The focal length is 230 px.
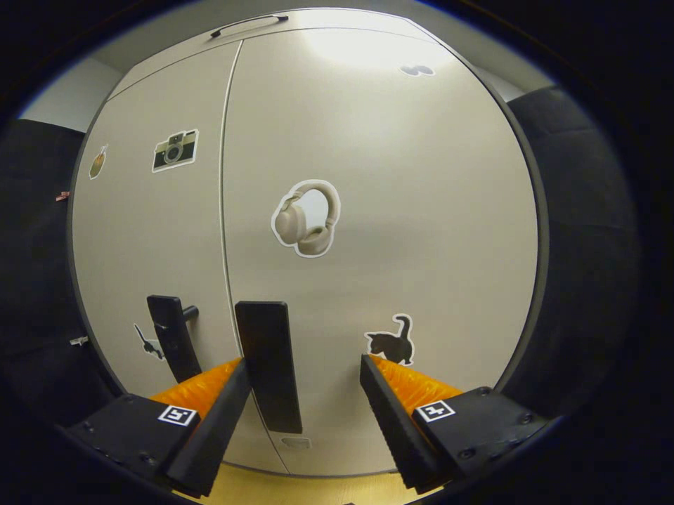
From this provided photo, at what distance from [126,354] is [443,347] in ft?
1.130

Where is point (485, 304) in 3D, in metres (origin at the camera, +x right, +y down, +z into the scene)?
(0.123, 0.045, 0.149)

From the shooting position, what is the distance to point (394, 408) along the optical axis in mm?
73

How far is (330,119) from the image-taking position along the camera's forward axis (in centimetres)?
13.5

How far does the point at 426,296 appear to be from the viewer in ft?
0.481

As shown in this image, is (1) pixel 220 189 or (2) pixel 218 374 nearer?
(2) pixel 218 374

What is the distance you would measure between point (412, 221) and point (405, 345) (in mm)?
101

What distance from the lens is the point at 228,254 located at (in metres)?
0.144

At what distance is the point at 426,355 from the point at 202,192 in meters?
0.224

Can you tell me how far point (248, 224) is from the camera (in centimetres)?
14.2

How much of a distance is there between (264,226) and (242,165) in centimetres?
5.4

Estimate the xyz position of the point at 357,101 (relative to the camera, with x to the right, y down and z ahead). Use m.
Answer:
(0.021, -0.129, 0.134)

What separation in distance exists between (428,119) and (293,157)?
112mm

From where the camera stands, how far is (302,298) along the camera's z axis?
14.6 cm

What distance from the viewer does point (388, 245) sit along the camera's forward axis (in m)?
0.145

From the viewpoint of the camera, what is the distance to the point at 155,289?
0.145 m

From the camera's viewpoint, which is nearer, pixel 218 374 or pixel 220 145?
pixel 218 374

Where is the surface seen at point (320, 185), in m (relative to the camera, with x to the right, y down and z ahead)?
(-0.010, -0.050, 0.140)

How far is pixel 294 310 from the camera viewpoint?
14.7 centimetres

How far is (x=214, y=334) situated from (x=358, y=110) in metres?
0.225

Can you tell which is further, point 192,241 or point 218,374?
point 192,241
